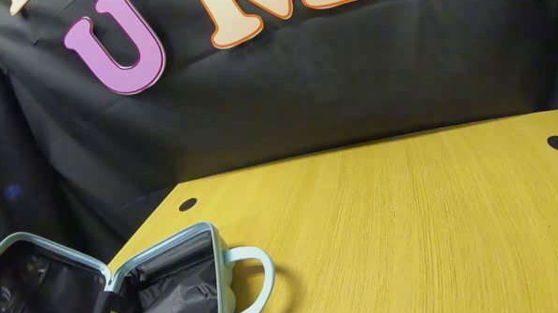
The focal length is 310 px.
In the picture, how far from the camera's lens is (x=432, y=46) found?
0.54 meters

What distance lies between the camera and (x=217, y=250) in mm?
406

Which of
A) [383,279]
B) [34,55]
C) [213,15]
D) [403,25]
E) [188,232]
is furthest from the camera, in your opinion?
[34,55]

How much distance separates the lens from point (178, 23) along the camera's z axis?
0.63m

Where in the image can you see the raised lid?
[22,306]

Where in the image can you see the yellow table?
(428, 233)

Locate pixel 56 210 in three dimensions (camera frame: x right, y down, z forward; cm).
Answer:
(-78.0, 19.1, 83.9)

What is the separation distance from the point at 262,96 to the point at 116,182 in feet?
2.09

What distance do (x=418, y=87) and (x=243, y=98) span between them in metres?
0.40

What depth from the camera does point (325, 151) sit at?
740 millimetres

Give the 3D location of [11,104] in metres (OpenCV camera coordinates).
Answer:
(-0.955, -0.278, 0.777)

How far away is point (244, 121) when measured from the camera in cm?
73.1

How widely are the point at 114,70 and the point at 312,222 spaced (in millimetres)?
677

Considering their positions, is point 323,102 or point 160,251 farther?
point 323,102

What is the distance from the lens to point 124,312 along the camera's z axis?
0.37 meters

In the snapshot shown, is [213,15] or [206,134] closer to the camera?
[213,15]

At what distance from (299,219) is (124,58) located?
2.102ft

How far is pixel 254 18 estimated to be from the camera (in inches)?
23.66

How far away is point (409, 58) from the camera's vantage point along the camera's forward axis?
57.1 cm
